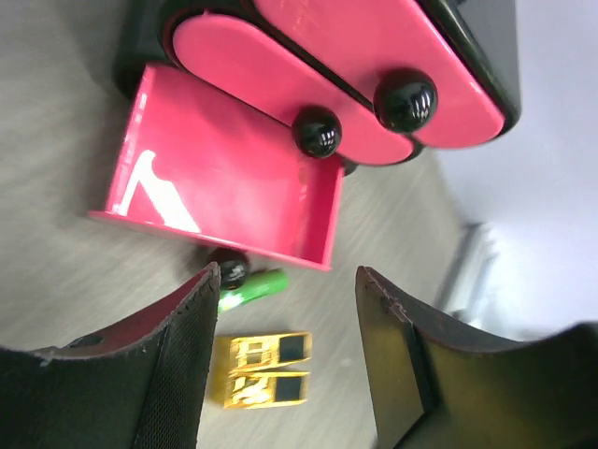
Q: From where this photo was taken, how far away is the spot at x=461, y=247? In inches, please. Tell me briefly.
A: From where the picture was taken, the spot at x=461, y=247 is about 24.0 in away.
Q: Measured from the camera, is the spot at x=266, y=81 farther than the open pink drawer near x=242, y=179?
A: no
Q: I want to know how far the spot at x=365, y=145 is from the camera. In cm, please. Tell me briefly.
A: The spot at x=365, y=145 sits 25.7 cm from the camera.
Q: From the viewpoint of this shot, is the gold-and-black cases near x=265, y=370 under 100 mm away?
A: no
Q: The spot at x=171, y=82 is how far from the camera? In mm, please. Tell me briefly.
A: The estimated depth of the spot at x=171, y=82 from the camera is 243 mm.
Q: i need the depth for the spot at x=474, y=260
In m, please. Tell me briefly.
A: From the lens, the spot at x=474, y=260 is about 0.628 m away.
